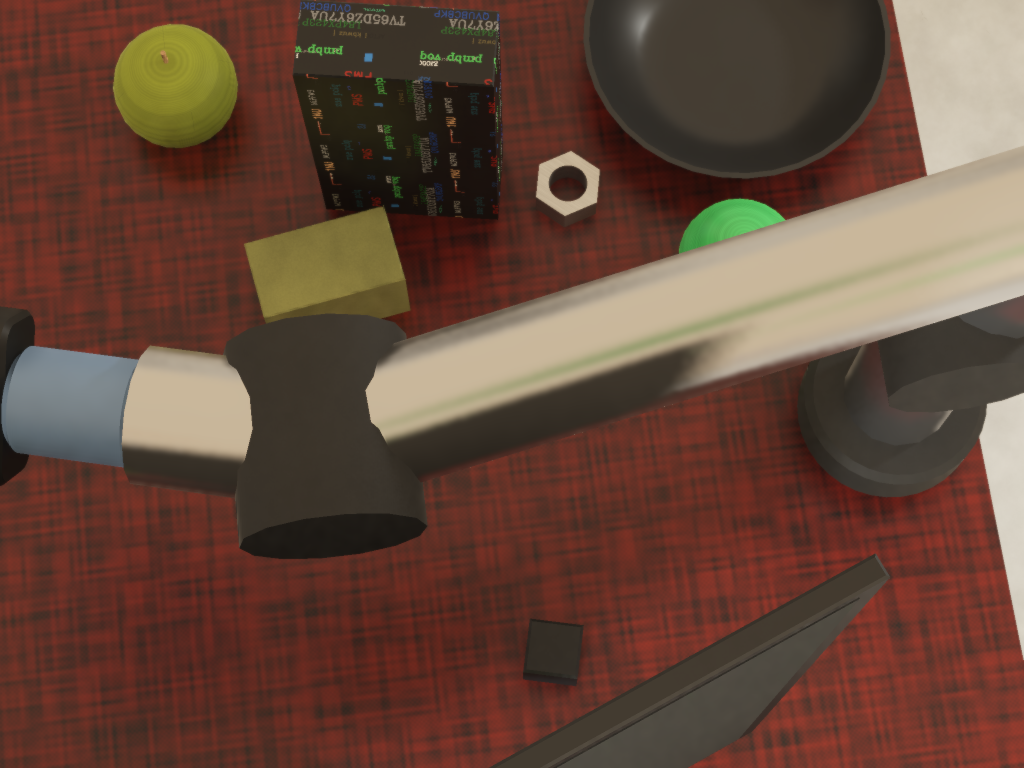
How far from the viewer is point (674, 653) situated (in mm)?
1012

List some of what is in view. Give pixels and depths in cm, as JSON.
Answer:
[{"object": "nut", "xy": [567, 170], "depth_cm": 107.6}, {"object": "bowl", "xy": [738, 77], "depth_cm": 109.7}]

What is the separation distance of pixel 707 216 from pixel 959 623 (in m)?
0.241

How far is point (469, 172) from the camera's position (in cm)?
101.8

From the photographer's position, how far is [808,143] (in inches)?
42.06

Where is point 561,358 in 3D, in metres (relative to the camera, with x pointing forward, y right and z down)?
(0.733, 0.018, -0.009)

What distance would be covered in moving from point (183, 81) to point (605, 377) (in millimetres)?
398

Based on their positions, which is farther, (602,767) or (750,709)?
(750,709)

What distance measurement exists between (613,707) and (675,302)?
20.6cm

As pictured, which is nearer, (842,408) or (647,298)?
(647,298)

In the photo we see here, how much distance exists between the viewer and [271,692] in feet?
3.305

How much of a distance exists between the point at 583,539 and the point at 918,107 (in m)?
1.110

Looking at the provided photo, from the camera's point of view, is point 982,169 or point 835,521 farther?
point 835,521

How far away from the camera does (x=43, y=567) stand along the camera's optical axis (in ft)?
3.366

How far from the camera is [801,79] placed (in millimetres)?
1097

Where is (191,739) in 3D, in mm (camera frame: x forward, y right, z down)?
(1001, -159, 176)

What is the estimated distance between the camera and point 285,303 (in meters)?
1.013

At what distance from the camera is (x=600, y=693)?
1.006 metres
